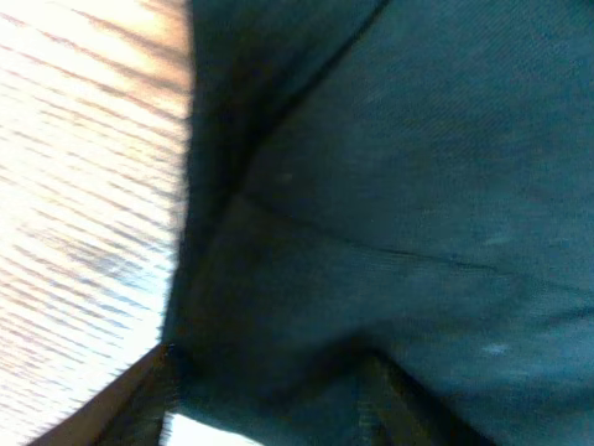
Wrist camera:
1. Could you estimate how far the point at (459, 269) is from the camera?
About 93 millimetres
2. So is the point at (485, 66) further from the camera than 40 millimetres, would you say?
Yes
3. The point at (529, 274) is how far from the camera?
About 92 millimetres
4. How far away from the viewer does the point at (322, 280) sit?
About 94 millimetres
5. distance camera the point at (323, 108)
About 87 millimetres
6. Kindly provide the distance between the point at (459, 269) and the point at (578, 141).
About 35 millimetres
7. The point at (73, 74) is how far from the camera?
About 90 millimetres
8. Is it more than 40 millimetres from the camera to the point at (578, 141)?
Yes
